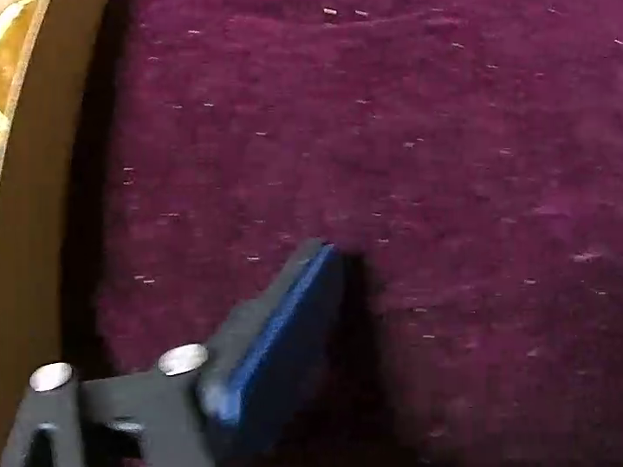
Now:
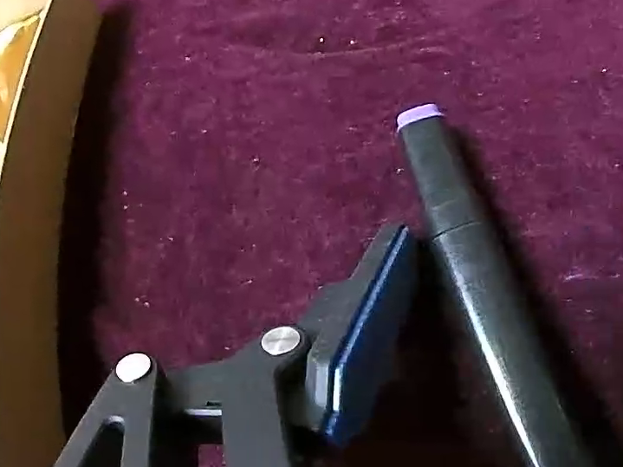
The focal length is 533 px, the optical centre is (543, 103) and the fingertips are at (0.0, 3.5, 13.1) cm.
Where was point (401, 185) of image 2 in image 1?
[410, 160]
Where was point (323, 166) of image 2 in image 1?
[331, 140]
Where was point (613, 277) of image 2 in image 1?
out of view
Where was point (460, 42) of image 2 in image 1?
[474, 13]
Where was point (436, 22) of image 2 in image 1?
out of view
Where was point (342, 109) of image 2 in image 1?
[352, 81]
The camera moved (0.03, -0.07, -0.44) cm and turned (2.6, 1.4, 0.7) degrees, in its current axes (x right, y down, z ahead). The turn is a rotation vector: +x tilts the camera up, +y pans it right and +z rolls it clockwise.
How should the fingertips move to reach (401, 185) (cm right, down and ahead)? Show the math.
In image 1: (410, 160)
Lens distortion: small
Corrected for the turn = (410, 160) rotated by (-2.6, -1.4, -0.7) degrees = (396, 187)
Parallax in x = 396 - 401 = -5 px, too small to triangulate
Depth by eye ≈ 13.4 cm
Right of the camera = (x - centre x) × depth / focal length = (401 - 543) × 13.4 / 533 = -3.6 cm
Down from the camera = (y - centre y) × depth / focal length = (185 - 103) × 13.4 / 533 = 2.1 cm
Offset = (right, down, depth) - fingertips = (-3.6, 2.1, 13.4) - (0.0, 3.5, 13.1) = (-3.6, -1.4, 0.3) cm
Between the fingers? maybe
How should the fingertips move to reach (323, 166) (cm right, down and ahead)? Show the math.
In image 1: (331, 140)
Lens distortion: too large to triangulate
Depth by eye ≈ 13.6 cm
Right of the camera ≈ -6.0 cm
Down from the camera ≈ 1.7 cm
Offset = (right, down, depth) - fingertips = (-6.0, 1.7, 13.6) - (0.0, 3.5, 13.1) = (-6.0, -1.8, 0.5) cm
Between the fingers? no
